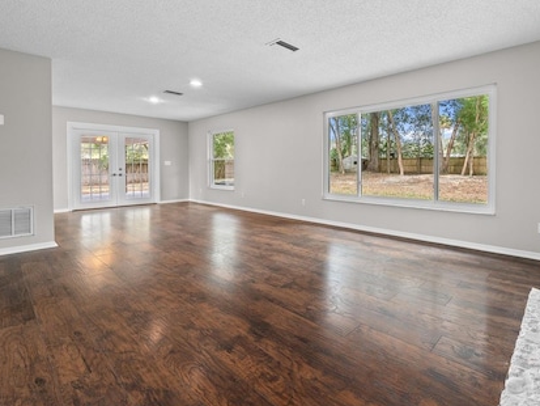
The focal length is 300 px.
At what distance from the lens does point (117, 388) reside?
163cm

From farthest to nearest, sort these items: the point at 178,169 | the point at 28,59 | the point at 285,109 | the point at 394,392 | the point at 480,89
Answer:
the point at 178,169
the point at 285,109
the point at 28,59
the point at 480,89
the point at 394,392

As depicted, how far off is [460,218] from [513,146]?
106 cm

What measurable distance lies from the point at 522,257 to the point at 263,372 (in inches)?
124

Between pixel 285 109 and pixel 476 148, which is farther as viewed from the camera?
pixel 285 109

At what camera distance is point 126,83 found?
5203 millimetres

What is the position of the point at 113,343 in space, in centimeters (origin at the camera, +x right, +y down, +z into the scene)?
(-85, 79, 202)

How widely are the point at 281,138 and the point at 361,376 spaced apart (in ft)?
16.7

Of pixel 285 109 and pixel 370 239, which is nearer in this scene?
pixel 370 239

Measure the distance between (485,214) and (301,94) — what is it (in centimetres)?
373

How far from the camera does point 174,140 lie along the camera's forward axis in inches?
354

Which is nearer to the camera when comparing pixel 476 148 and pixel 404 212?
pixel 476 148

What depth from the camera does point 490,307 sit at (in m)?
2.00

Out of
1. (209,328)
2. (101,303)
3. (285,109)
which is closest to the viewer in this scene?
(209,328)

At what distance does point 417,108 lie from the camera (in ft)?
12.8

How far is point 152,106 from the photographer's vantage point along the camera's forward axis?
7093 millimetres

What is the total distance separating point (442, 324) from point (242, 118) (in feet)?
20.2

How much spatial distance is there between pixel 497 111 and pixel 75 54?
16.8 ft

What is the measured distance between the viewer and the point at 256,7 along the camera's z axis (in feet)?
8.14

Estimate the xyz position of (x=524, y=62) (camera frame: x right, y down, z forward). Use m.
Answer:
(2.83, -1.56, 2.70)

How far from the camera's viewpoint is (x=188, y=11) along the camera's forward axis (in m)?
2.67

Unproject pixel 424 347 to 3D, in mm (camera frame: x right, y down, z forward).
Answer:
(902, 820, 1660)

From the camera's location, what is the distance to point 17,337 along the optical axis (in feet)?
7.23
